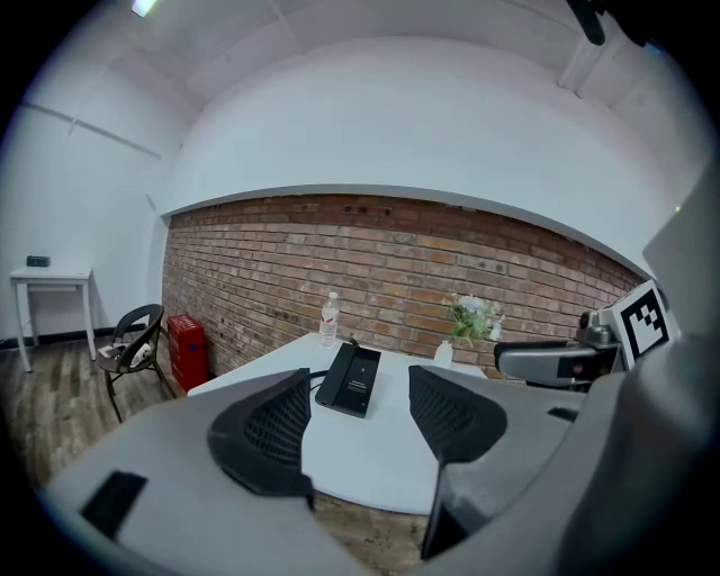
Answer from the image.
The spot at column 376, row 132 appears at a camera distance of 0.614 m.
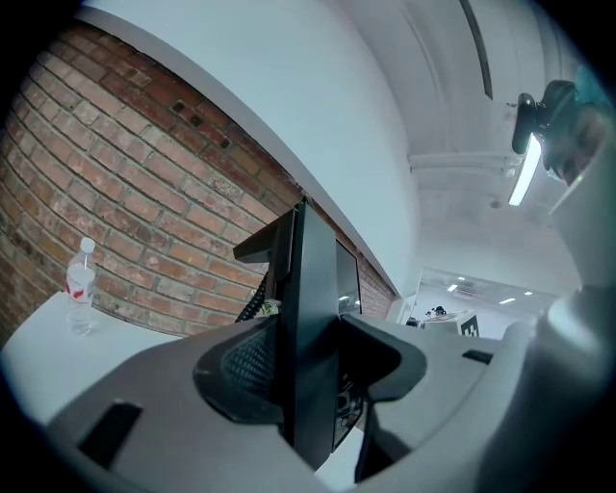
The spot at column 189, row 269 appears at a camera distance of 0.362 m.
